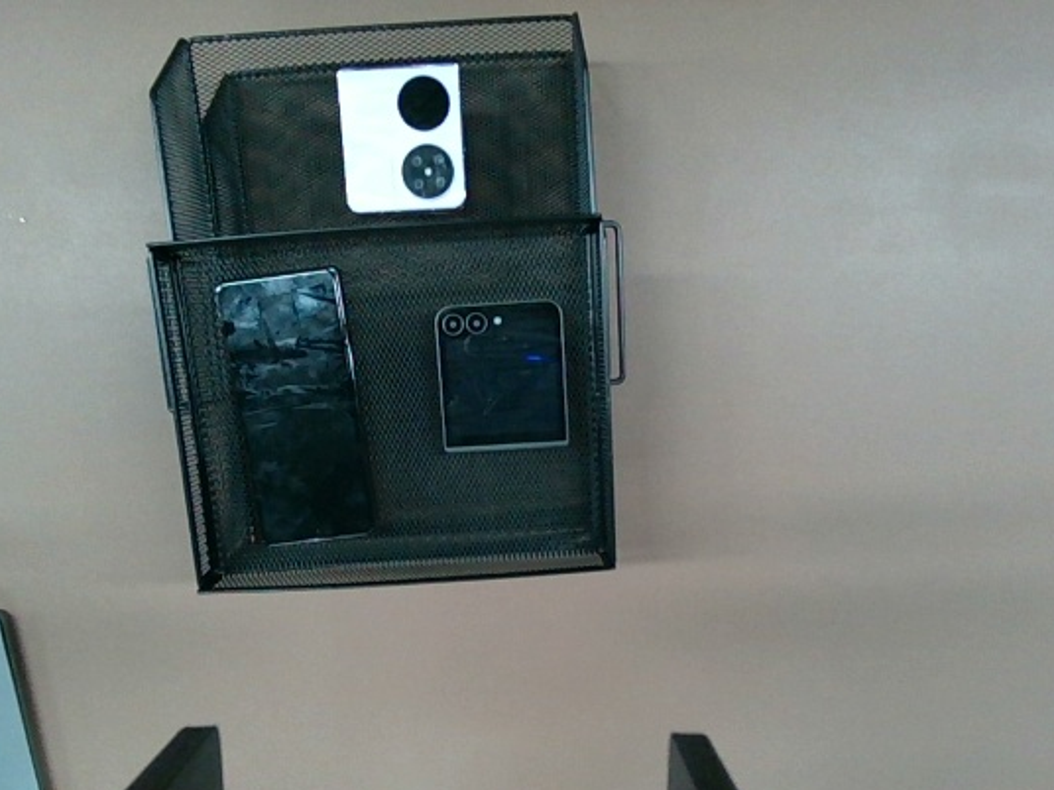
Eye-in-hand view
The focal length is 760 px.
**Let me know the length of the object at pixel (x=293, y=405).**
roughly 15.3 cm

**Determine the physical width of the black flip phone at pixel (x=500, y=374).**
roughly 7.0 cm

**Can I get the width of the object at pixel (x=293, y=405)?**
roughly 6.8 cm

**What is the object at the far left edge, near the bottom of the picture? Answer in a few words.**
Flat grey-blue object with dark edge

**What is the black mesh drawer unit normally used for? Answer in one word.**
Storage

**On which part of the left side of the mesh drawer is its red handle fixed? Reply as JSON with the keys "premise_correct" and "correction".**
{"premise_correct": false, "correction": "The handle is black and sticks out from the right side of the drawer in the picture."}

